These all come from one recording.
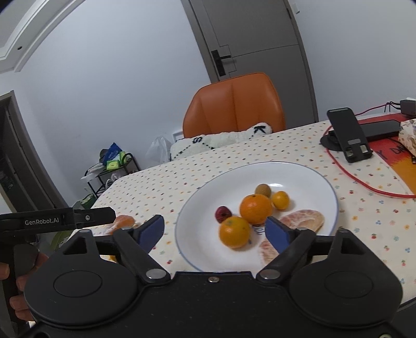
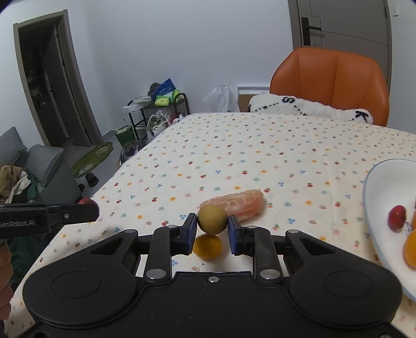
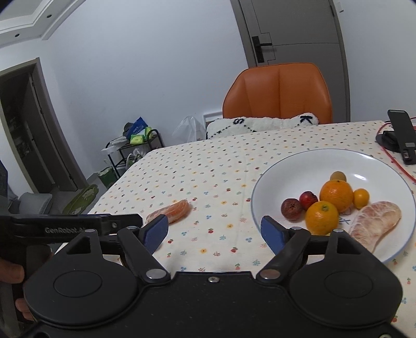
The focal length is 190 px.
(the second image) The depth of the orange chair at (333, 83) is 0.590 m.
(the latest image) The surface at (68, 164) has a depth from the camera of 2.212 m.
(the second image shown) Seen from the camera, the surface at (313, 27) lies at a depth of 1.032 m.
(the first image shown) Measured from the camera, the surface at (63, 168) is 2.111 m away.
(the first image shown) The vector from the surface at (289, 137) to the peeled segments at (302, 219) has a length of 0.306 m.
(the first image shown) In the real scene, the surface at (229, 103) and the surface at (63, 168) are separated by 2.544 m, point to point.
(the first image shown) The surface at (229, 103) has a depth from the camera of 0.825 m.
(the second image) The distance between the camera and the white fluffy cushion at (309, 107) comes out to 0.595 m.
